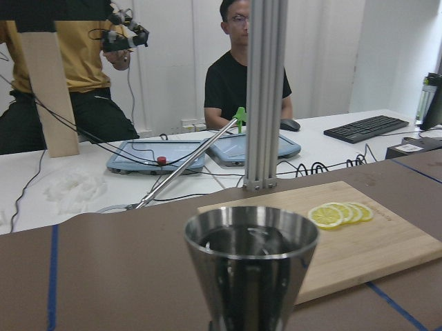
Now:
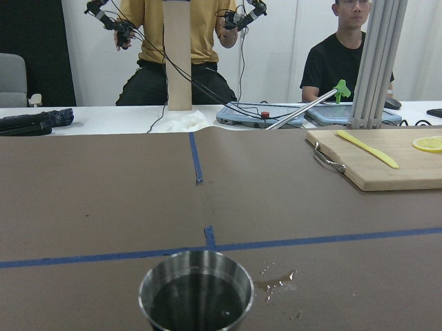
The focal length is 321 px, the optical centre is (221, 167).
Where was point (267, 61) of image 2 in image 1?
[169, 74]
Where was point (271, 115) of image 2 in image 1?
[168, 160]
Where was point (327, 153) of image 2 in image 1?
hidden
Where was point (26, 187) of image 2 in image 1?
out of view
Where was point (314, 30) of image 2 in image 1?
[214, 41]
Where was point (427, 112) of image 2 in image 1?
[324, 133]
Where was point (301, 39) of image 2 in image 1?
[202, 51]
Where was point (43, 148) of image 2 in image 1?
out of view
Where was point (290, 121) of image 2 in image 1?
[189, 166]
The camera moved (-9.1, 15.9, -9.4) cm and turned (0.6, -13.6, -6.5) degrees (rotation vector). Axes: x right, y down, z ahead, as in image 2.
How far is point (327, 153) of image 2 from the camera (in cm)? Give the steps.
In image 1: hidden, so can't triangulate
Estimated depth ~ 57.6 cm
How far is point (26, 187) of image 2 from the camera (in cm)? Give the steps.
In image 1: out of view, so can't triangulate
Estimated depth ~ 45.4 cm
